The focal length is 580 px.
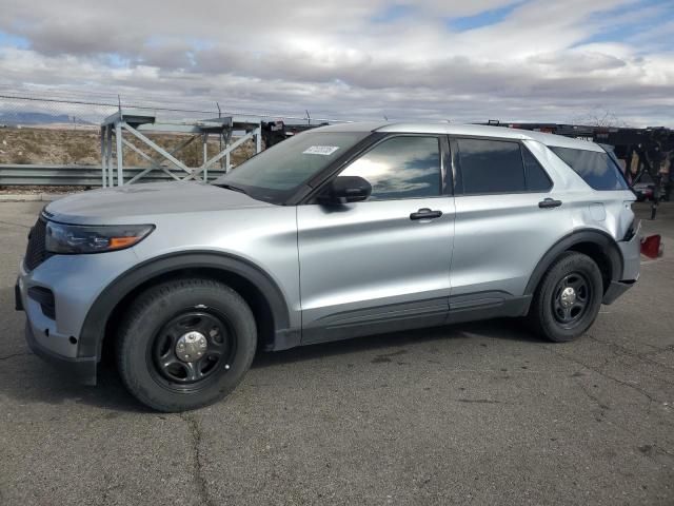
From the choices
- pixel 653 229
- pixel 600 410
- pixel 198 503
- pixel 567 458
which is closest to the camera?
pixel 198 503

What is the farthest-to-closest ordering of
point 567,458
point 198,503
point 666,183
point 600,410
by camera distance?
point 666,183, point 600,410, point 567,458, point 198,503

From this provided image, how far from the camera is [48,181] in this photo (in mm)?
13477

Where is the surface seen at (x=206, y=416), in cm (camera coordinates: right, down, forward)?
(-75, 94, 333)

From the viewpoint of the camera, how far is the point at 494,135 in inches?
172

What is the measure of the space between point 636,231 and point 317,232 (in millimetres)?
3045

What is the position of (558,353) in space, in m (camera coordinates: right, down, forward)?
(1.73, 0.79, 4.55)

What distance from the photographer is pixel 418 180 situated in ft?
13.0

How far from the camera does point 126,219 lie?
309 centimetres

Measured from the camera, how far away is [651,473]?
291 cm

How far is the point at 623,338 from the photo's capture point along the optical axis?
497cm

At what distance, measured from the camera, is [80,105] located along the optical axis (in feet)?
54.1

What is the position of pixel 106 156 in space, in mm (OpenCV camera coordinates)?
(-5276, -2210, 13344)

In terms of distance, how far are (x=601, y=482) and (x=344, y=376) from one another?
1.69 metres

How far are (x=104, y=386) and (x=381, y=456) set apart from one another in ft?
5.99

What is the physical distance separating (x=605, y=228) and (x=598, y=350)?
982mm

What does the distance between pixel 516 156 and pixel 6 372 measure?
388 centimetres

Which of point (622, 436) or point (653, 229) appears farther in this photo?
point (653, 229)

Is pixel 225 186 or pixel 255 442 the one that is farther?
pixel 225 186

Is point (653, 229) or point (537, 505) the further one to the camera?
point (653, 229)

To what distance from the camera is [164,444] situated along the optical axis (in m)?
3.03

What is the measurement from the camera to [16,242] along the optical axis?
802 cm

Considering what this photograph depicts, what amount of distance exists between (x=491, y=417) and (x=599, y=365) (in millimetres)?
1389
